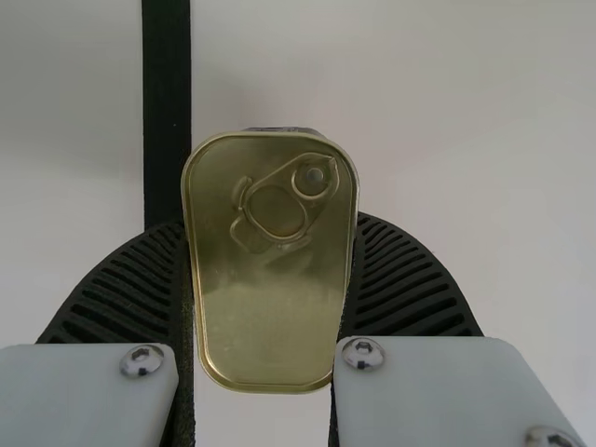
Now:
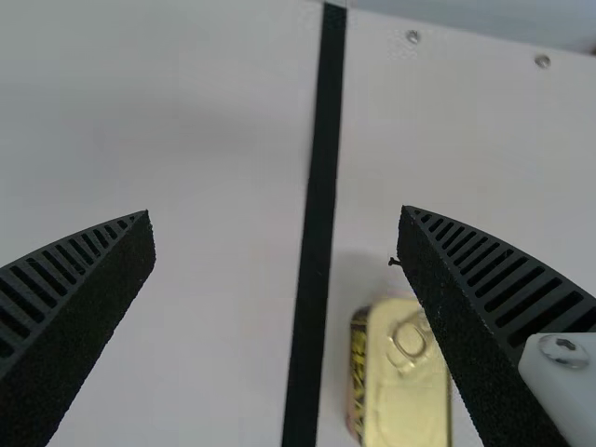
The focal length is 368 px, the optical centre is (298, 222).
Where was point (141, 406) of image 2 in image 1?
out of view
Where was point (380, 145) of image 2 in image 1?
out of view
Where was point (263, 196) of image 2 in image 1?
[68, 14]
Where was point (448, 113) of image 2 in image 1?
out of view
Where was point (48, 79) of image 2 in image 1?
out of view
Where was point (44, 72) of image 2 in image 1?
out of view
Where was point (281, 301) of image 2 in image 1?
[121, 171]
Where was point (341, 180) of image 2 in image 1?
out of view
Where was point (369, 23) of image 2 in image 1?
out of view
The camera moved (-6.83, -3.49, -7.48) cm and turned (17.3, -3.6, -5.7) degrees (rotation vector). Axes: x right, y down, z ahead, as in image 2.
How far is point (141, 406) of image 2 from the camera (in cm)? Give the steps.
Match in image 1: out of view, so can't triangulate
Depth ≈ 24.3 cm
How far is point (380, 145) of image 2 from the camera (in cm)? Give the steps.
Match in image 1: out of view, so can't triangulate
Depth ≈ 31.8 cm
